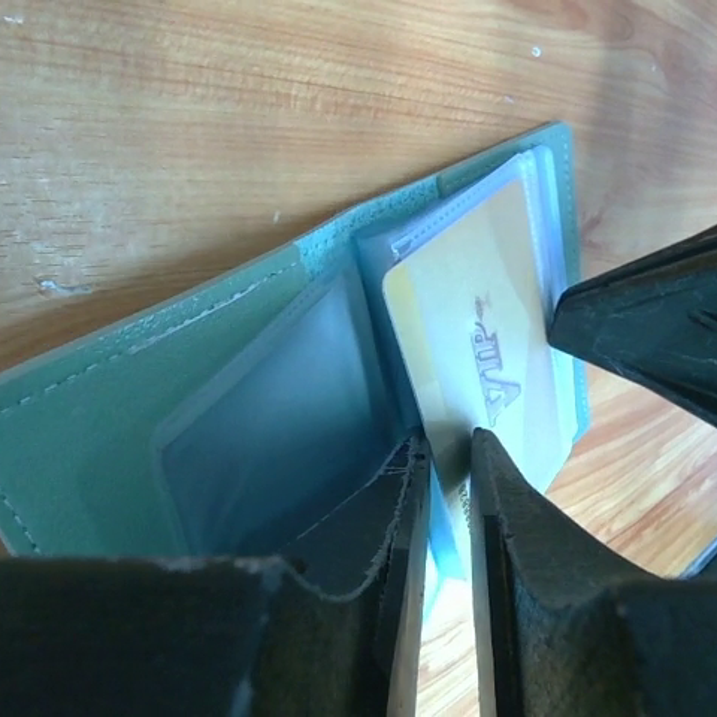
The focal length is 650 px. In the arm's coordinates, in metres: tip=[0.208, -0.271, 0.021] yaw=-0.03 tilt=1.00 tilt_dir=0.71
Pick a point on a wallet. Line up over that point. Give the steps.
Wallet: at (81, 439)
Spot straight below the gripper: (398, 422)
Gap right in the picture ≈ -0.073 m
Gap up in the picture ≈ 0.020 m, after correcting for the viewing angle (in raw pixels, the point is below the landing spot)
Picture right, in the arm's axes = (cos(yaw), sin(yaw)) = (cos(-0.03), sin(-0.03)) = (1.000, -0.030)
Picture up, in the arm's axes = (-sin(yaw), cos(yaw)) = (0.030, 1.000)
Move = gap right · picture right + gap up · picture up = -0.073 · (1.000, -0.030) + 0.020 · (0.030, 1.000) = (-0.072, 0.022) m
New position = tip + move = (0.208, -0.271) + (-0.072, 0.022) = (0.136, -0.249) m
Length of the move = √((-0.072)² + 0.022²) = 0.075 m
Lined up before the move (within 0.02 m)? 0.075 ≥ 0.02, so no
